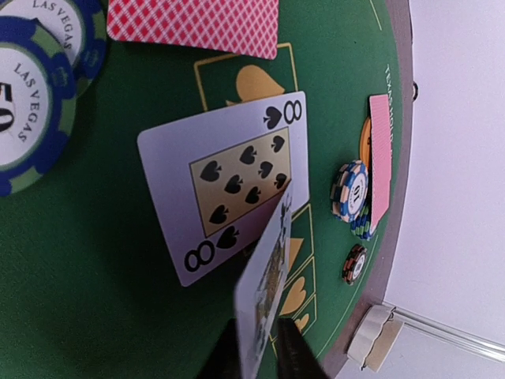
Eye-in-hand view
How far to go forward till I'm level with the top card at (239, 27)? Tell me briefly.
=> Around 0.029m forward.
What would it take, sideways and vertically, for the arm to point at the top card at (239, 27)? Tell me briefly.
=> Translate 0.007m to the left and 0.104m up.
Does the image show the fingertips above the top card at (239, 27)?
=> No.
